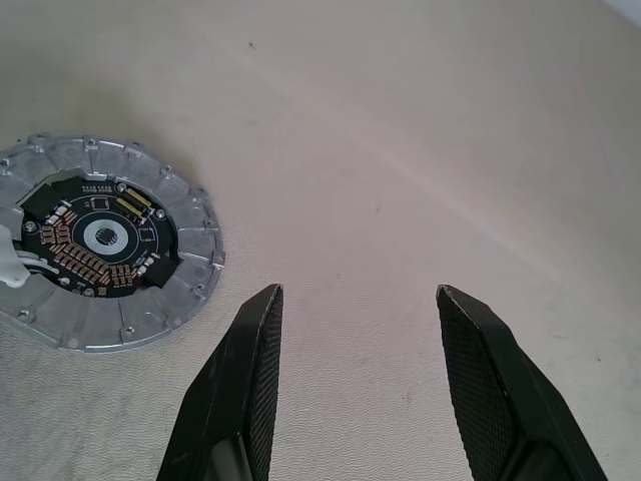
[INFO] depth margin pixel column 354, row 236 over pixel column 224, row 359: 13 cm
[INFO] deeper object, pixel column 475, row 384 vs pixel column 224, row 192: pixel column 224, row 192
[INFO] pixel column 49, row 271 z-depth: 14 cm
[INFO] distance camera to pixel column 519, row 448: 6 cm
